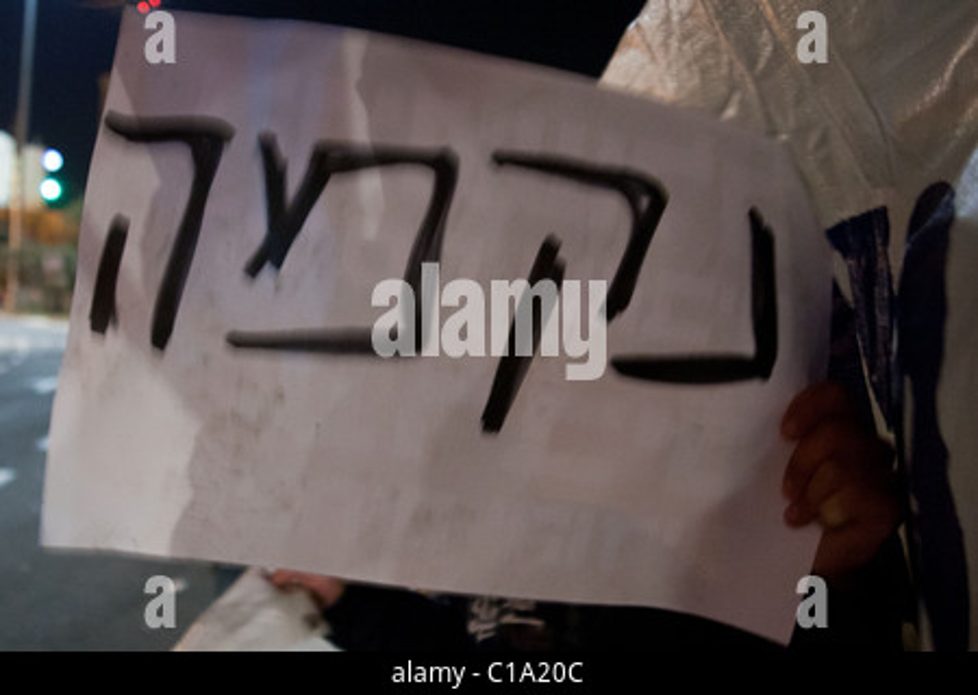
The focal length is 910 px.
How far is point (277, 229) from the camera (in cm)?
58.1
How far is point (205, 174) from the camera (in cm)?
58.3
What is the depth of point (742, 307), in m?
0.593
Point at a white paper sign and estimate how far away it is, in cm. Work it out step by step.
Pixel: (435, 424)
Endpoints: (83, 255), (787, 398)
Span in the image = √((787 - 83)² + (398 - 255)²) = 718 px
True span ≈ 46.0 cm
Distance = focal length · true span / span in the image = 910 · 46.0 / 718 = 58.3 cm
